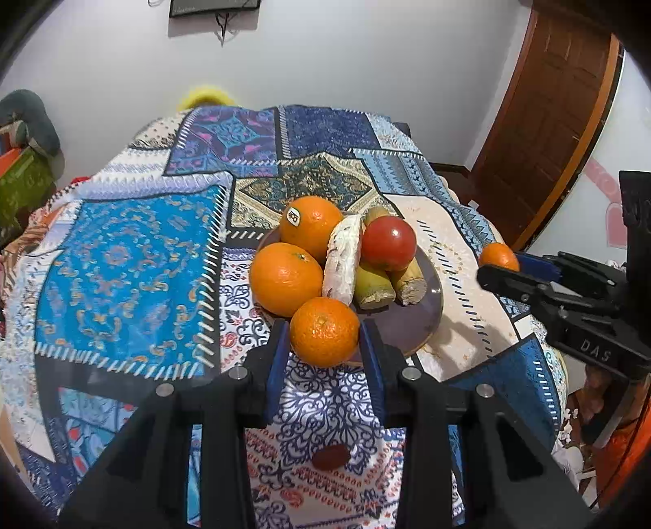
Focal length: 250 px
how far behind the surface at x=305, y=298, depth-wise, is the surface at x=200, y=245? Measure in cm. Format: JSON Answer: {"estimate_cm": 5.1}
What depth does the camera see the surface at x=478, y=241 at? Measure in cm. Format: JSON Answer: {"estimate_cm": 34.2}
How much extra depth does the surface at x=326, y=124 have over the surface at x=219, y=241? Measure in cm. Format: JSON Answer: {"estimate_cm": 22.6}
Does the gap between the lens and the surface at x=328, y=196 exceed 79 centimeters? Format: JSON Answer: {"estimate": false}
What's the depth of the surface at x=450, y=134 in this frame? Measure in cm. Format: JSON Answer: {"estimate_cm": 160.8}
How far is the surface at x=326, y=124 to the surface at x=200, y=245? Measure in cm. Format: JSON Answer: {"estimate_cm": 39.3}
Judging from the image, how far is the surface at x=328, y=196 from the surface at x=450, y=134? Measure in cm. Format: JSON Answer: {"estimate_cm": 181.2}
